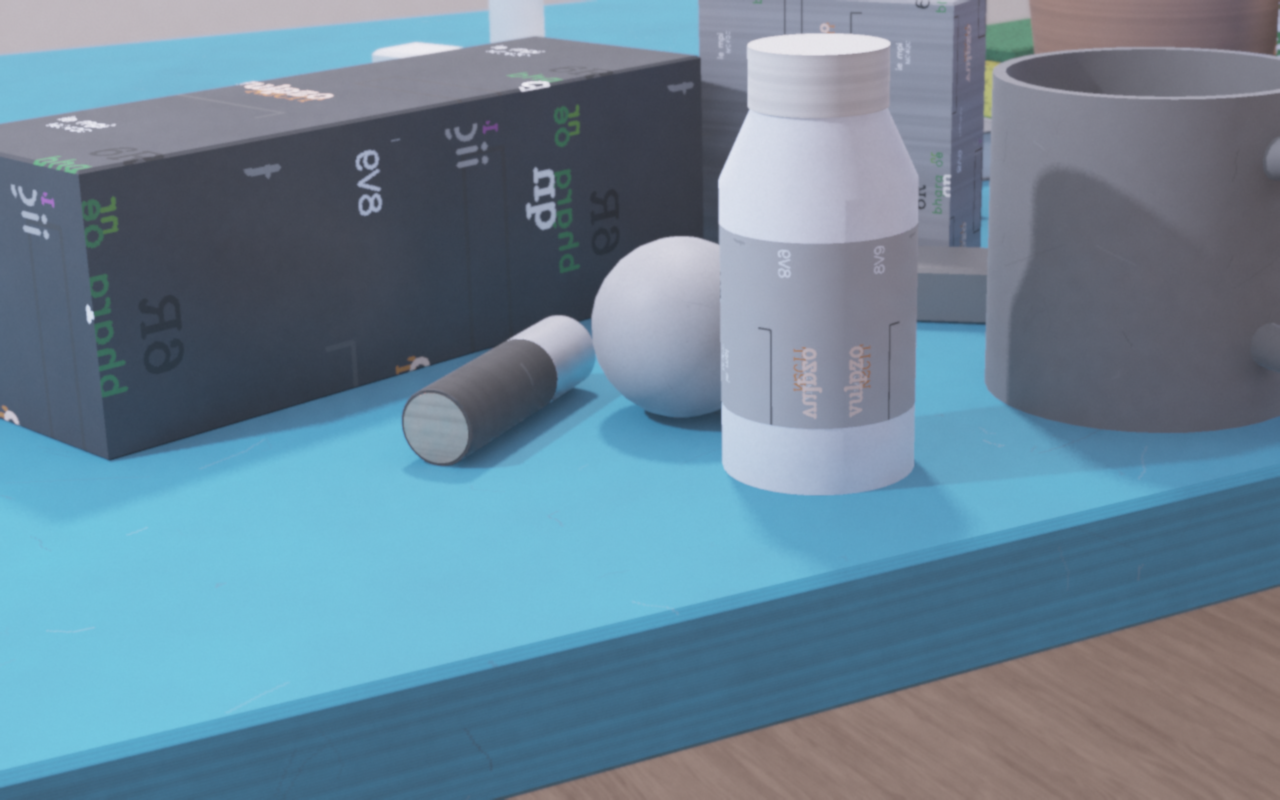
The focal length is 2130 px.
<question>Need depth of the box at x=325, y=229 from the camera. Use metres. Leave out the unit.</question>
<answer>0.521</answer>
<question>How far is point x=289, y=93 located from the box at x=325, y=229? Use metres. Leave out the unit.</question>
<answer>0.057</answer>
<question>Quick one: depth of the battery at x=497, y=390? Use metres. Leave out the unit.</question>
<answer>0.487</answer>
<question>How far would I have to move to get from the ball at x=663, y=327 to the battery at x=497, y=390 in a straight line? Use metres. Leave out the unit.</question>
<answer>0.041</answer>
